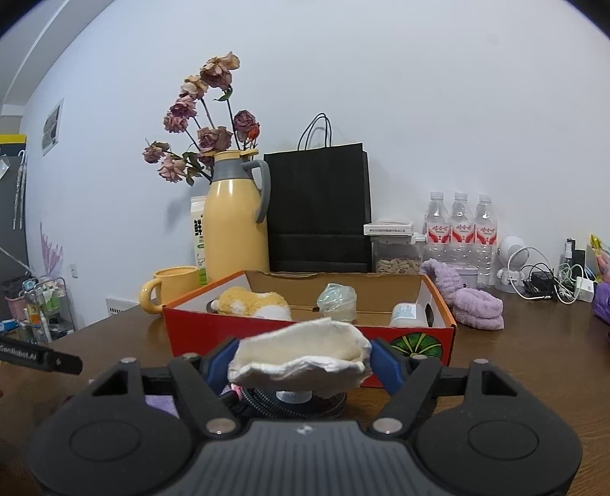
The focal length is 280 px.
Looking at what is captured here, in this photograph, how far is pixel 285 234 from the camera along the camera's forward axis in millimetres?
668

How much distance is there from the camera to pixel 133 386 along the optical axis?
0.219 feet

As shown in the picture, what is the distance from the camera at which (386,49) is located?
0.56 m

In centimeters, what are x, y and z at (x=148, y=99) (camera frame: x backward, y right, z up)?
(-84.8, -63.3, 70.5)

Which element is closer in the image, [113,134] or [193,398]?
[193,398]

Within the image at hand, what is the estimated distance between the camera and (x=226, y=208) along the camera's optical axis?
53.2 cm

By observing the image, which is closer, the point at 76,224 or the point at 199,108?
the point at 199,108

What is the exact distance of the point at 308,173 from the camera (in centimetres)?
62.4

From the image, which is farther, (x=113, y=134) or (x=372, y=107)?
(x=113, y=134)

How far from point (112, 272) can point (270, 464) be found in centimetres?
139.0

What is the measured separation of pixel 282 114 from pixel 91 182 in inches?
41.39

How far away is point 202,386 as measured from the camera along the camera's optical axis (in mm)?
73

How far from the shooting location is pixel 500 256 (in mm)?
566

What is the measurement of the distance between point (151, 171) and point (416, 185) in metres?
0.91

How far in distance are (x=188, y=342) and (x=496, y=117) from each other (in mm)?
821

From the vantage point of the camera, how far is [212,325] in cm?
29.6

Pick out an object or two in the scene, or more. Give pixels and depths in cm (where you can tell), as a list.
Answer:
- folded white fleecy cloth [300,356]
- open red cardboard box [209,332]: 30.0 cm

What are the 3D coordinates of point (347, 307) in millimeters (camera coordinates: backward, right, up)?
(-410, 61, -47)
